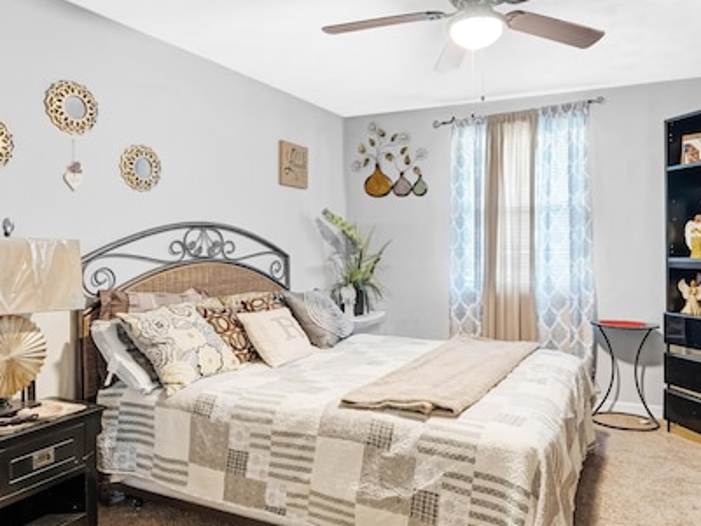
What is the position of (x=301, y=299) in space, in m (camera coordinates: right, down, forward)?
(-0.32, 0.25, 3.74)

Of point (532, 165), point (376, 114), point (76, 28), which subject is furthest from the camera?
point (376, 114)

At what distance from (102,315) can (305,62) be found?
2.01 m

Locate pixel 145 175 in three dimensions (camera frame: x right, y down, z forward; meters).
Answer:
(-1.20, -0.52, 3.35)

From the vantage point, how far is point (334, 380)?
8.94 ft

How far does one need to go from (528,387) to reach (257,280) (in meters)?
2.26

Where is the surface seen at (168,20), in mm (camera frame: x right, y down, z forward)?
(-985, -1336, 3072)

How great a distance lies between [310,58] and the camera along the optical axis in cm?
358

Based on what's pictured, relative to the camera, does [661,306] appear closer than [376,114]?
Yes

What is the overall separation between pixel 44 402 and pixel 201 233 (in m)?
1.46

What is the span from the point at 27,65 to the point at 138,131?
66cm

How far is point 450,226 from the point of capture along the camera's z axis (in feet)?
15.6

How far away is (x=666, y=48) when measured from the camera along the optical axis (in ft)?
10.4

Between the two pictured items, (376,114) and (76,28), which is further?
(376,114)

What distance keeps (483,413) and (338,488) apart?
0.64m

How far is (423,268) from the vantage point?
16.2 feet

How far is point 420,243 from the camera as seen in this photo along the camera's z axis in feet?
16.2

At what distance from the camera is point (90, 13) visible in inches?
119

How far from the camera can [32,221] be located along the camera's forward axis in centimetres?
279

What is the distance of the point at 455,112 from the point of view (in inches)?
185

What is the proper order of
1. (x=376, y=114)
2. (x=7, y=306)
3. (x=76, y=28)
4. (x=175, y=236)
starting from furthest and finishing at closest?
(x=376, y=114) > (x=175, y=236) > (x=76, y=28) > (x=7, y=306)

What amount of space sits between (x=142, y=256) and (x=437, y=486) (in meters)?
2.26

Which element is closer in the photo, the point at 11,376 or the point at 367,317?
the point at 11,376
